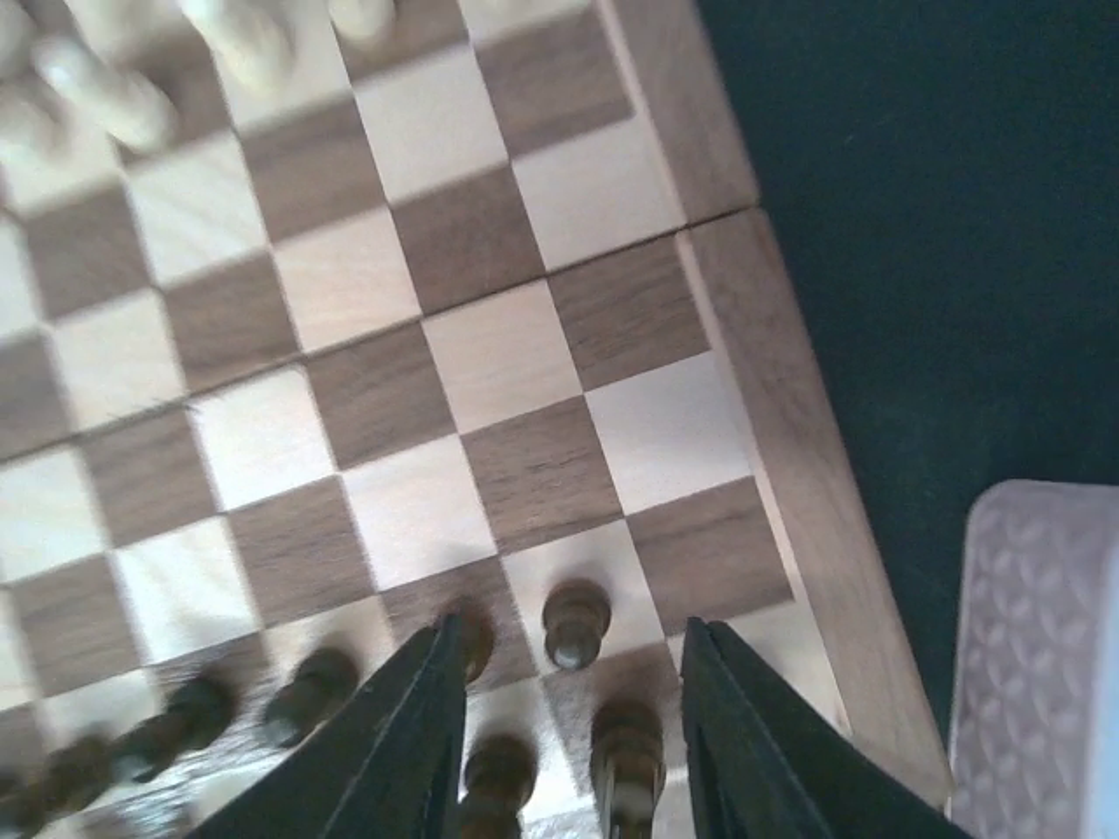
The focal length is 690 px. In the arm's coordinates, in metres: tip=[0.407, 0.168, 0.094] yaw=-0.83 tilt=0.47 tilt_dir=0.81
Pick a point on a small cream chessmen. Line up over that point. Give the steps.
Small cream chessmen: pixel (247, 34)
Going straight down, the gripper lands at: (581, 571)
Error right in the picture ≈ -0.073 m
Error up in the picture ≈ 0.121 m
Picture right, in the arm's axes = (cos(yaw), sin(yaw)) = (cos(-0.83), sin(-0.83)) = (0.675, -0.738)
Picture up, in the arm's axes = (-sin(yaw), cos(yaw)) = (0.738, 0.675)
Move = error right · picture right + error up · picture up = -0.073 · (0.675, -0.738) + 0.121 · (0.738, 0.675) = (0.040, 0.136) m
Goal = tip + move = (0.407, 0.168) + (0.040, 0.136) = (0.447, 0.304) m
Length of the move = √(0.040² + 0.136²) = 0.142 m
Lined up before moving (within 0.02 m)? 0.142 ≥ 0.02, so no
